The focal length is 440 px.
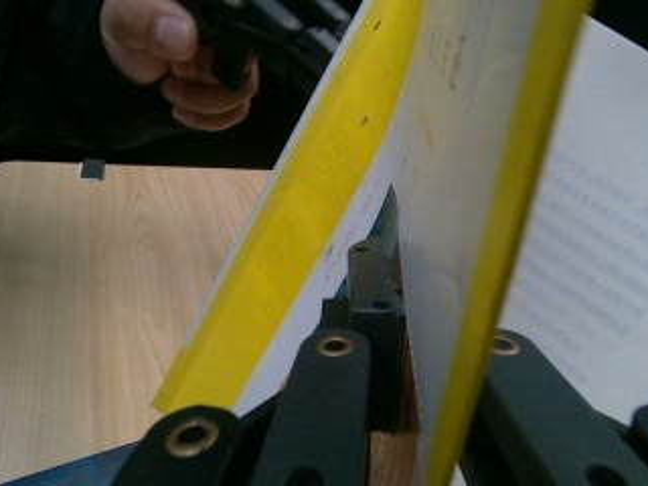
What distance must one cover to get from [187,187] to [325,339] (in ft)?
1.521

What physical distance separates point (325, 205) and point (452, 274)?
108 mm

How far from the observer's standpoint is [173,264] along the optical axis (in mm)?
387

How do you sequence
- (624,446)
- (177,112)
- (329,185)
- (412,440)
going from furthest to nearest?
1. (177,112)
2. (329,185)
3. (412,440)
4. (624,446)

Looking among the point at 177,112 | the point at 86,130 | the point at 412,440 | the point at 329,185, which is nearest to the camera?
the point at 412,440

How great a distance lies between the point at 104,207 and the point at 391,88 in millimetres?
370

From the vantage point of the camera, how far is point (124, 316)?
0.325 m

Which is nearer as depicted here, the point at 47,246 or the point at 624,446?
the point at 624,446

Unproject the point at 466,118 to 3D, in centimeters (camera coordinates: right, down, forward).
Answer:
(2.1, -1.8, 6.3)

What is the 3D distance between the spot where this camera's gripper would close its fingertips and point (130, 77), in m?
0.194

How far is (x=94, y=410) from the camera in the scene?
0.858 ft

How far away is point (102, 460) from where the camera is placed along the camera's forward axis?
19.3cm

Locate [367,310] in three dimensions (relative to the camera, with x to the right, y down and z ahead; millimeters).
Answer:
(8, 12, 77)

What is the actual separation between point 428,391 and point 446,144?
0.130ft

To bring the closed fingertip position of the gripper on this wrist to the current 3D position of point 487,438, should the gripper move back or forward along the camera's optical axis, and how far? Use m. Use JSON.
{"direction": "back", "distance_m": 0.051}

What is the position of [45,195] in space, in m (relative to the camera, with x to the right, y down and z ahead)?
(-0.262, -0.045, 0.433)

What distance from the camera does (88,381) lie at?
276 mm

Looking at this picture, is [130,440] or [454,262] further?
[130,440]

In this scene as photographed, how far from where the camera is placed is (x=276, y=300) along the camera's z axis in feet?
0.577

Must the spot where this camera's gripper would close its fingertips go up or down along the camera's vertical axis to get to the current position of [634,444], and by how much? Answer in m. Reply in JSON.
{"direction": "down", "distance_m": 0.017}

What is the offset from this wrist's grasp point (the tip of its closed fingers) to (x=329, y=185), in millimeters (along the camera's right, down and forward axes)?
(-15, -30, 52)

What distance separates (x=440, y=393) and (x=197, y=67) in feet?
0.684

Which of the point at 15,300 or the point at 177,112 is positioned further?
the point at 15,300

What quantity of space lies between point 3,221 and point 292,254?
33.6 centimetres

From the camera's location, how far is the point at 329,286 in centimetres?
16.5

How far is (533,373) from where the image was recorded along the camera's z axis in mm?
63

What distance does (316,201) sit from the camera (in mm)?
166
